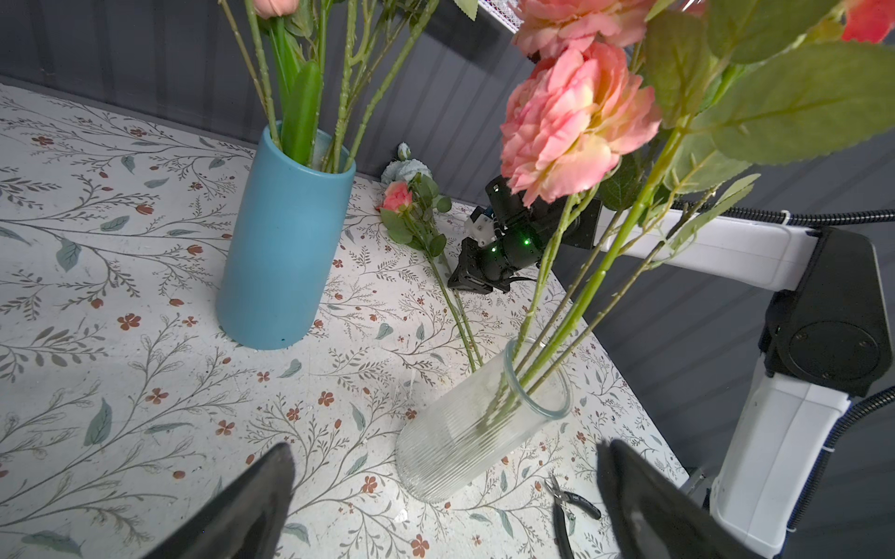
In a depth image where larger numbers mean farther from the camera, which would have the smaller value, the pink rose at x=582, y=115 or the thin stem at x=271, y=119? the pink rose
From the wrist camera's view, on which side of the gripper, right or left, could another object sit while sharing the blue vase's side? left
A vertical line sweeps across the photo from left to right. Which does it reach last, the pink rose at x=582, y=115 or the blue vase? the pink rose
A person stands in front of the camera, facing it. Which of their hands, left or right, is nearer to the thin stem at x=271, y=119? right
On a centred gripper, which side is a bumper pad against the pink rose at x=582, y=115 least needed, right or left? left
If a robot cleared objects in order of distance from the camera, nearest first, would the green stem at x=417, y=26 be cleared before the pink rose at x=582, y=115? no
